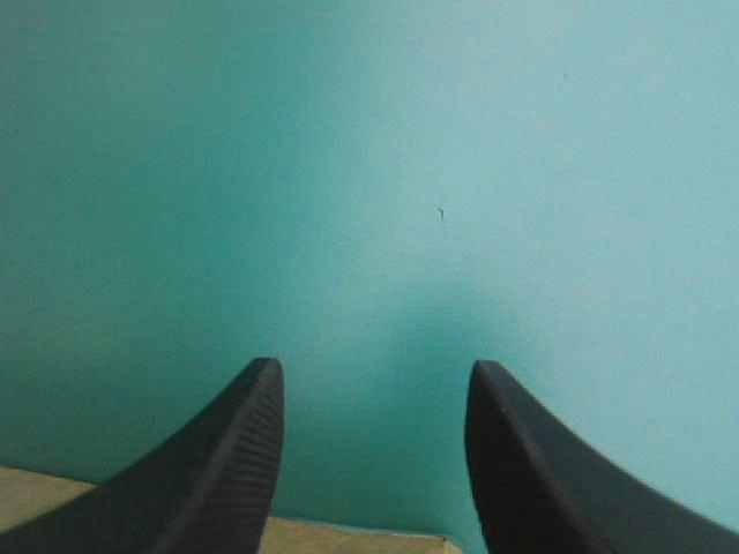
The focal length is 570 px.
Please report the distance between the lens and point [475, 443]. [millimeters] 112 millimeters.
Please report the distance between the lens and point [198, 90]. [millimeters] 307 millimeters.
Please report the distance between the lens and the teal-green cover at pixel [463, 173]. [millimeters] 282 millimeters.
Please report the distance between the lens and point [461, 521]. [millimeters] 264 millimeters.
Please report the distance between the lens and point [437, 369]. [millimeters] 273 millimeters.
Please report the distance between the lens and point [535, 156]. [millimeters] 278 millimeters.
